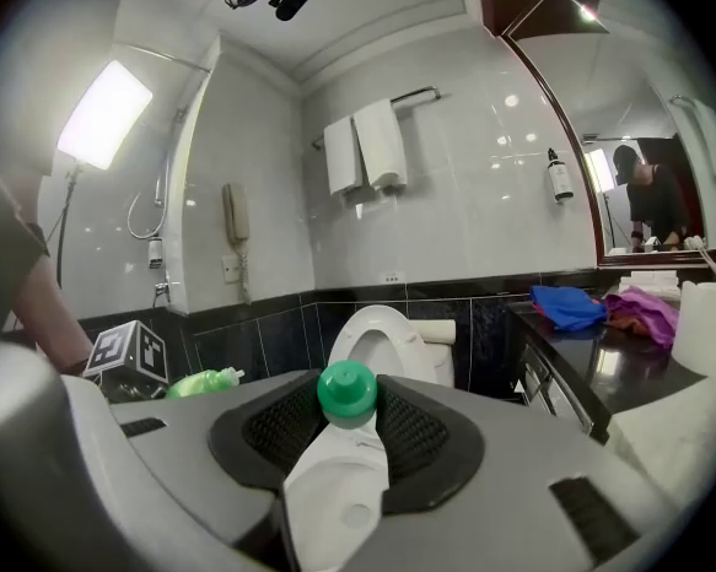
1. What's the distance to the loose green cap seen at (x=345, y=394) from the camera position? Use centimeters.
Looks like 9.0 cm.
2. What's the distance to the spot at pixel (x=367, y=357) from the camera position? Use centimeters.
Looks like 56.2 cm.
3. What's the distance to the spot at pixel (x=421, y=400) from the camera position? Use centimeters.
Looks like 7.0 cm.
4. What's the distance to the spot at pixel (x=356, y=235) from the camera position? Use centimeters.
Looks like 77.8 cm.
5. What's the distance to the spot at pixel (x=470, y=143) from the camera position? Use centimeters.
Looks like 50.7 cm.
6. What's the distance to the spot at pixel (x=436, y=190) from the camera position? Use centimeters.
Looks like 59.9 cm.
